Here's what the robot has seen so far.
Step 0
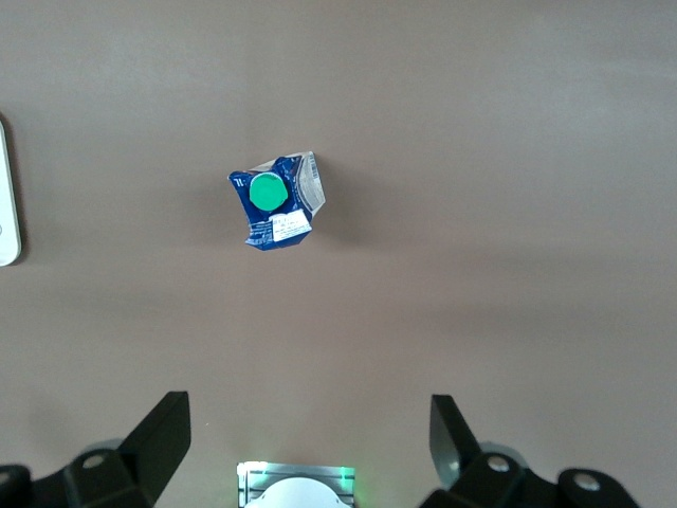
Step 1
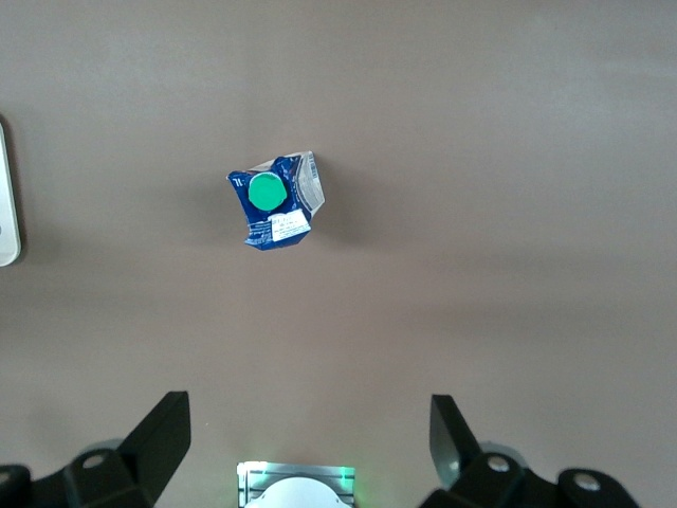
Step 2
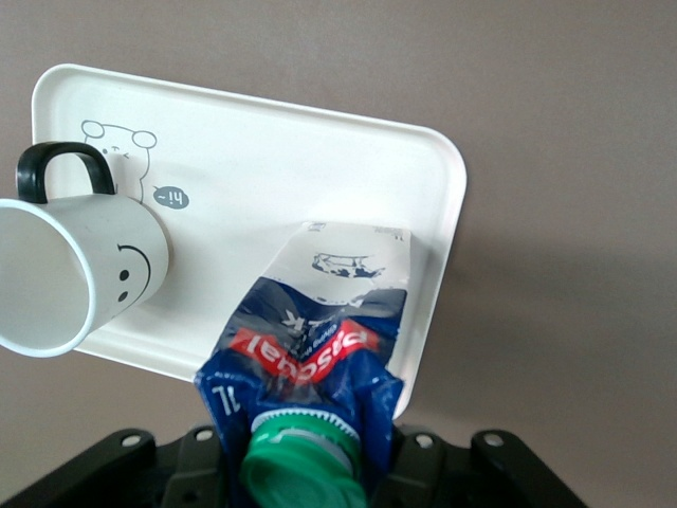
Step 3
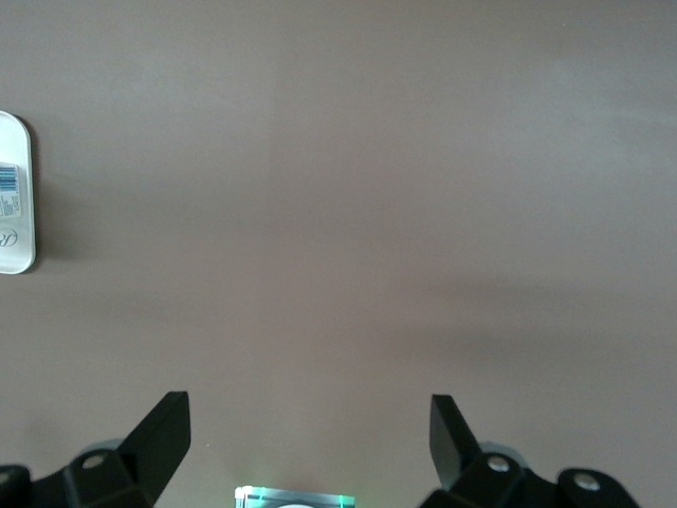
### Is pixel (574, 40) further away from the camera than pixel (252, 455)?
Nope.

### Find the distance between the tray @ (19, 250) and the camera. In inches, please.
22.2

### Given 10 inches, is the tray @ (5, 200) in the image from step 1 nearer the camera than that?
Nope.

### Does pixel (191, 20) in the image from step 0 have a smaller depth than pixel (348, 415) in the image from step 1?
Yep.

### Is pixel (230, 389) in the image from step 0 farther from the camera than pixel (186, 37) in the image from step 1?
Yep.

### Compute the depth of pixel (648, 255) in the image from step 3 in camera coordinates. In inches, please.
22.6

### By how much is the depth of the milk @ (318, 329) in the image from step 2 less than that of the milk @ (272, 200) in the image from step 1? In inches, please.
8.7

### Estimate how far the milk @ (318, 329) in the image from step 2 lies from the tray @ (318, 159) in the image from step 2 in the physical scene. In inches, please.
6.3

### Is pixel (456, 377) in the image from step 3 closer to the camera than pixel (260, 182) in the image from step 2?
Nope.

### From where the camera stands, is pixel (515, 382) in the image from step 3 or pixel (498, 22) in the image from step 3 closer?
pixel (498, 22) in the image from step 3

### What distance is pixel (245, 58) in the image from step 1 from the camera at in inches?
20.2

